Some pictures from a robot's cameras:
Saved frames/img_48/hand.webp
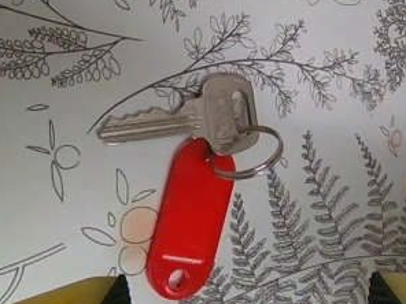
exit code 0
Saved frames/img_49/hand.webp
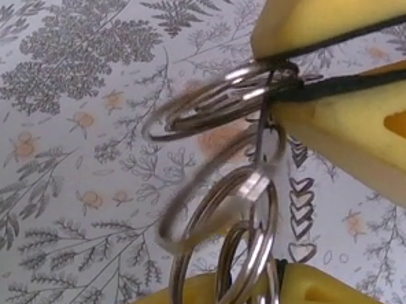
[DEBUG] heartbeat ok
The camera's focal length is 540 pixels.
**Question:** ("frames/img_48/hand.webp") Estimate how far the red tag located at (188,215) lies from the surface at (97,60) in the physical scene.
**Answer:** Around 2.1 inches.

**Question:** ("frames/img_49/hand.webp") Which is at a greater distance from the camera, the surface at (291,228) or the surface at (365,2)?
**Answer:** The surface at (291,228) sits farther back.

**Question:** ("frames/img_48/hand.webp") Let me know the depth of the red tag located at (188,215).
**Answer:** About 6.4 inches.

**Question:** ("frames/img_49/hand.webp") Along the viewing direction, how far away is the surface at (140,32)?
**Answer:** 18.5 inches or so.

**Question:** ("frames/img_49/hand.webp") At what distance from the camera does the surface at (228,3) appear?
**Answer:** Its depth is about 20.2 inches.

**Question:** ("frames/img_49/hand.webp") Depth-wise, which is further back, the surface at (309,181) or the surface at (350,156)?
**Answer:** The surface at (309,181) is deeper.

